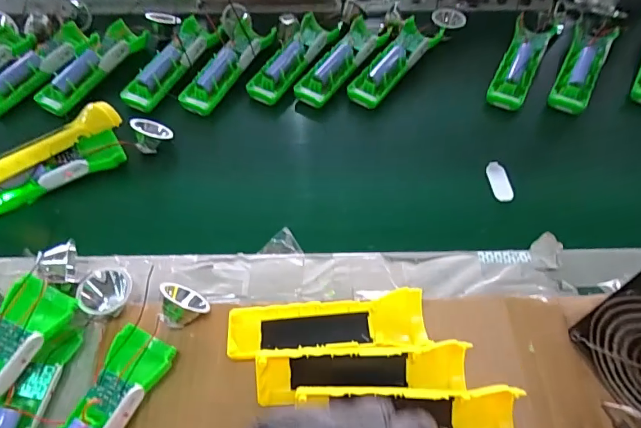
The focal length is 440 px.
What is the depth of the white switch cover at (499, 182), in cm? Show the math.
Endpoints: (492, 161), (506, 202)
True span ≈ 4.8 cm
Apparent span = √((506 - 492)² + (202 - 161)²) = 43 px
Distance from the camera = focal length · true span / apparent span = 440 · 4.8 / 43 = 49.1 cm
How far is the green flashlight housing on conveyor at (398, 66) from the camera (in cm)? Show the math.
Endpoints: (441, 29), (364, 108)
True span ≈ 14.1 cm
Apparent span = √((441 - 364)² + (108 - 29)²) = 110 px
Distance from the camera = focal length · true span / apparent span = 440 · 14.1 / 110 = 56.4 cm
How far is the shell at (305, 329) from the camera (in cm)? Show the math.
Endpoints: (227, 333), (423, 313)
True span ≈ 16.6 cm
Apparent span = √((423 - 227)² + (333 - 313)²) = 197 px
Distance from the camera = focal length · true span / apparent span = 440 · 16.6 / 197 = 37.1 cm
